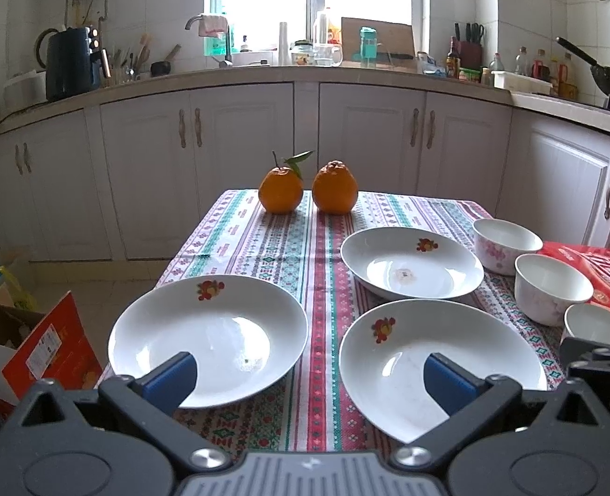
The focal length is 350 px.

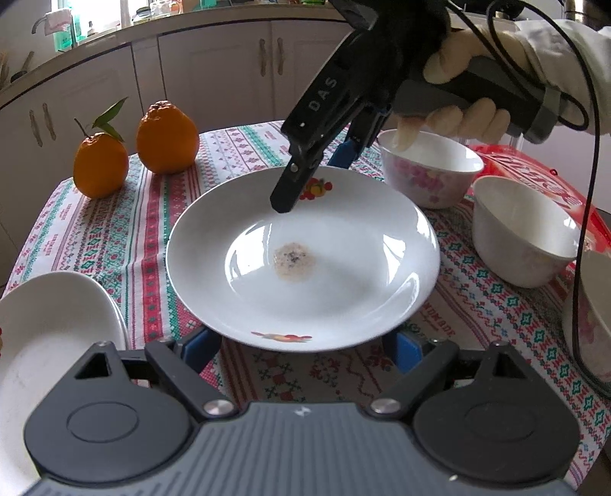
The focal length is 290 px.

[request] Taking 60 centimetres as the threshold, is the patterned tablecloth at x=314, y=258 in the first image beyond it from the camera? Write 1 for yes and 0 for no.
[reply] 0
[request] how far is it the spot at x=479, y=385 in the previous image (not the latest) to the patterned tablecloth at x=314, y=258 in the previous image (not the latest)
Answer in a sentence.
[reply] They're about 38.0 centimetres apart.
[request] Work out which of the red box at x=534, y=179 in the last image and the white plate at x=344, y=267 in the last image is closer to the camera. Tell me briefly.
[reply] Looks like the white plate.
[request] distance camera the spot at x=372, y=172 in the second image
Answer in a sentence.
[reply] That's 31.4 centimetres.
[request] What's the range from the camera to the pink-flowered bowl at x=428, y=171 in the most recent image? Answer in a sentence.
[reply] It's about 21.3 centimetres away.
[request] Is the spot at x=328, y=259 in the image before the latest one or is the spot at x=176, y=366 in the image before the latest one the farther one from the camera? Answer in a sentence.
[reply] The more distant is the spot at x=328, y=259 in the image before the latest one.
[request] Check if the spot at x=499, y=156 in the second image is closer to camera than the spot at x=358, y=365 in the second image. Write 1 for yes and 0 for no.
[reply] 0
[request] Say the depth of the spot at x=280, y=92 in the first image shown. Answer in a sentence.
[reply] It's about 111.8 centimetres away.
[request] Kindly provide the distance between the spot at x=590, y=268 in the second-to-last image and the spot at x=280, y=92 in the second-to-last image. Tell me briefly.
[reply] Close to 104.5 centimetres.
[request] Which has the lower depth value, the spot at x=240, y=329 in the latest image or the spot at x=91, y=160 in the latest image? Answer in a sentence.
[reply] That would be the spot at x=240, y=329 in the latest image.
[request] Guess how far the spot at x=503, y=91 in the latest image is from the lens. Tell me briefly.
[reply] 12.2 centimetres or so.
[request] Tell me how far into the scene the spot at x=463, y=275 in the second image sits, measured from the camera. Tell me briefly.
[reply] Depth: 19.4 centimetres.
